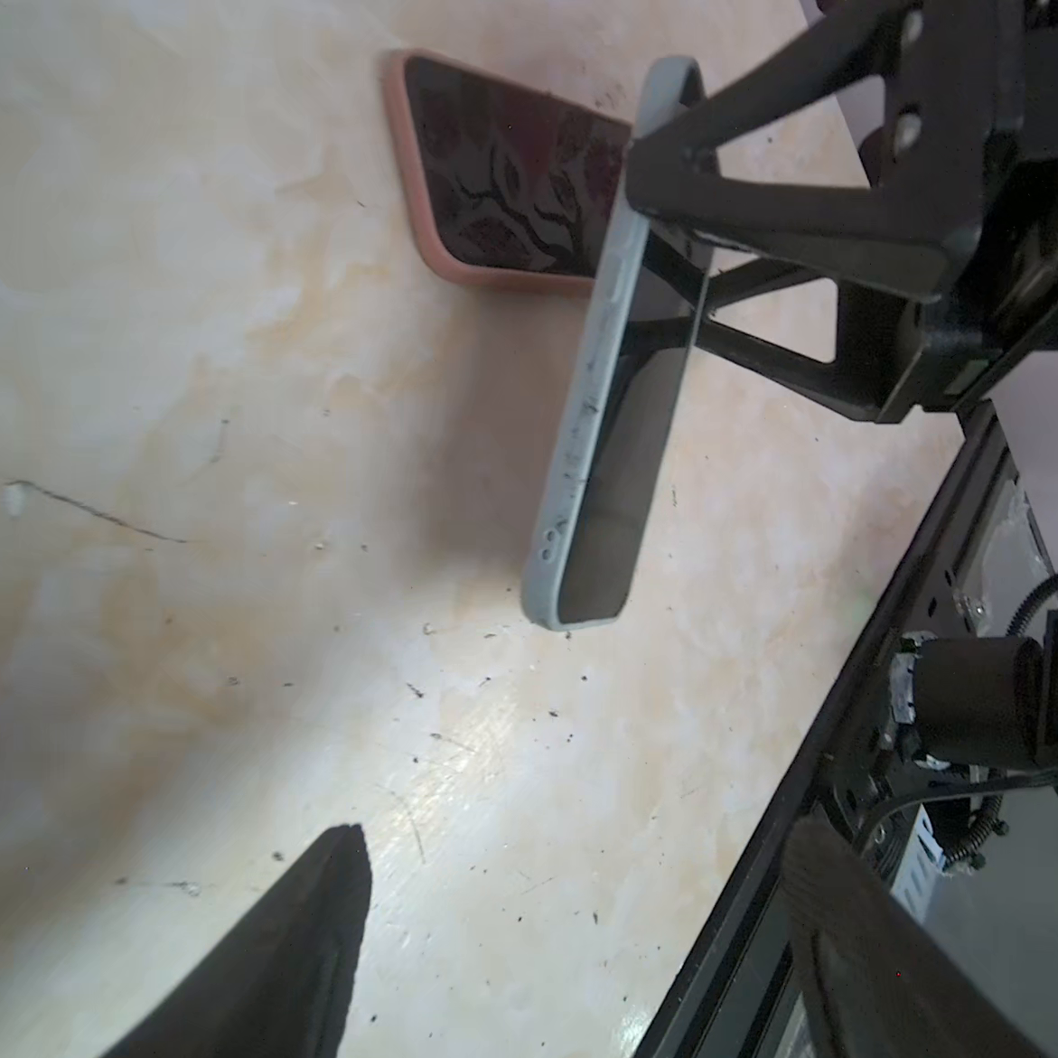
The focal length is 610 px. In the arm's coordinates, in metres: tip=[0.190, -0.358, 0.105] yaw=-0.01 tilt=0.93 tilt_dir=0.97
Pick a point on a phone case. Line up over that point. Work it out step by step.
Phone case: pixel (463, 273)
Where the gripper would land: (359, 792)
Error right in the picture ≈ 0.018 m
Error up in the picture ≈ 0.153 m
Picture right, in the arm's axes = (cos(yaw), sin(yaw)) = (cos(-0.01), sin(-0.01)) = (1.000, -0.010)
Picture up, in the arm's axes = (-sin(yaw), cos(yaw)) = (0.010, 1.000)
Move = error right × picture right + error up × picture up = 0.018 × (1.000, -0.010) + 0.153 × (0.010, 1.000) = (0.020, 0.153) m
Goal = tip + move = (0.190, -0.358) + (0.020, 0.153) = (0.210, -0.205) m
Distance to move = √(0.020² + 0.153²) = 0.154 m
Already lined up (within 0.02 m)? 0.154 ≥ 0.02, so no
